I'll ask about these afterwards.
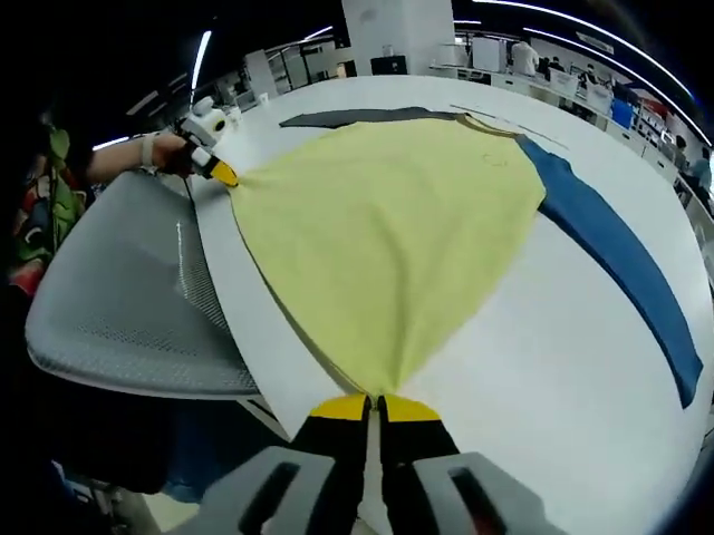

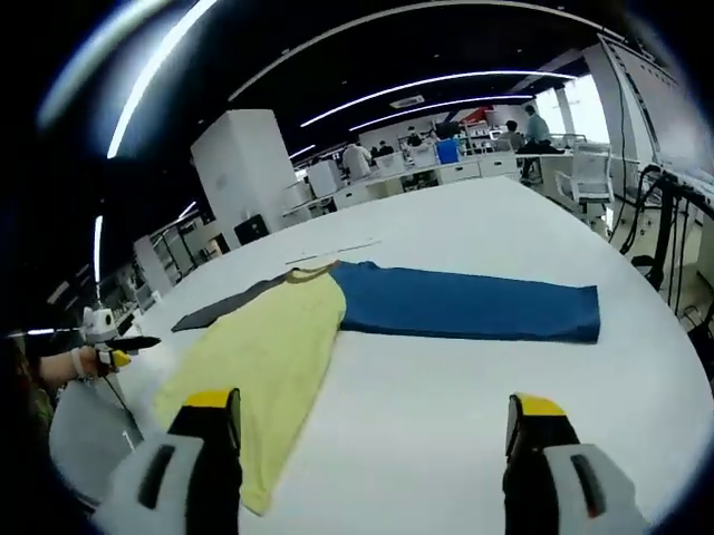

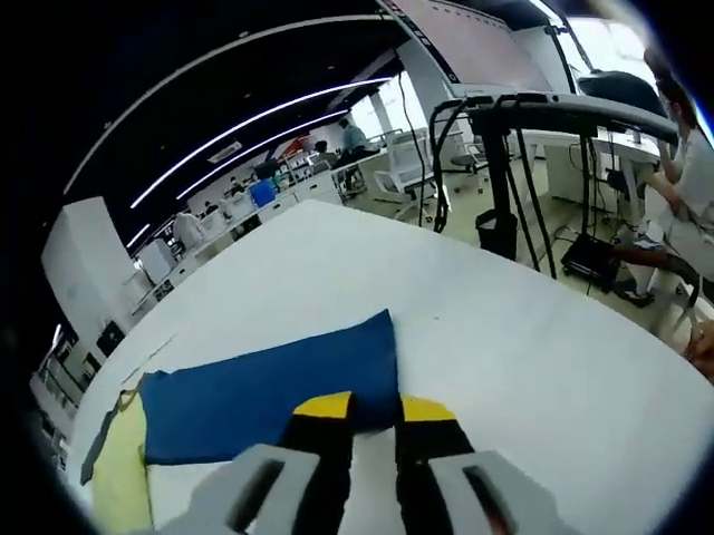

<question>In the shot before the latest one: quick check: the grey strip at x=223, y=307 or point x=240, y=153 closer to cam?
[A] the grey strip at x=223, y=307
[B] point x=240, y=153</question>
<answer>A</answer>
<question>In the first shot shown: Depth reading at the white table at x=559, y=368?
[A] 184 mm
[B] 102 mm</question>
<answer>B</answer>
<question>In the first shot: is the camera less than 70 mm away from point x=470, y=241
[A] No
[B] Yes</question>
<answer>A</answer>
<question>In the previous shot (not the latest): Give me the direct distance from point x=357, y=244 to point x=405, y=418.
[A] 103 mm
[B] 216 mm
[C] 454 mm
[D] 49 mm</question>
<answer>C</answer>
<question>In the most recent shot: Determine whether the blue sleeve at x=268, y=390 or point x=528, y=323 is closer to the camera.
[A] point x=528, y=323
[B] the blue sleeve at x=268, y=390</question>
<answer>A</answer>
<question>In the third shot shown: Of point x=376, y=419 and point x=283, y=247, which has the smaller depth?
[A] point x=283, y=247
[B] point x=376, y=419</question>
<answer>B</answer>
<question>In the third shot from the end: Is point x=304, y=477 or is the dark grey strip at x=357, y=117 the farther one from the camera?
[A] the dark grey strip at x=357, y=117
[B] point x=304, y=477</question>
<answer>A</answer>
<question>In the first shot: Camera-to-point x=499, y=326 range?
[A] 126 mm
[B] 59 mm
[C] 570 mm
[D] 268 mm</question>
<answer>A</answer>
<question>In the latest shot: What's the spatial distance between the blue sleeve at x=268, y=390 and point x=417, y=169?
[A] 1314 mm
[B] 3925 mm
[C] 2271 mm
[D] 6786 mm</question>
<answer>C</answer>
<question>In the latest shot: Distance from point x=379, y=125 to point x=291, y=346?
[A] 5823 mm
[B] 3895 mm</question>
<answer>A</answer>
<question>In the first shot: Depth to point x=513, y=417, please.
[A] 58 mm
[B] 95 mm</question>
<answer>B</answer>
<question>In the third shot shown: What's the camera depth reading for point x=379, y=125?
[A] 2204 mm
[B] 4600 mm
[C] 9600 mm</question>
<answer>B</answer>
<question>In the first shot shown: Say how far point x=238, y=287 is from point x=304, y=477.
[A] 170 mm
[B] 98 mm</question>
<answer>A</answer>
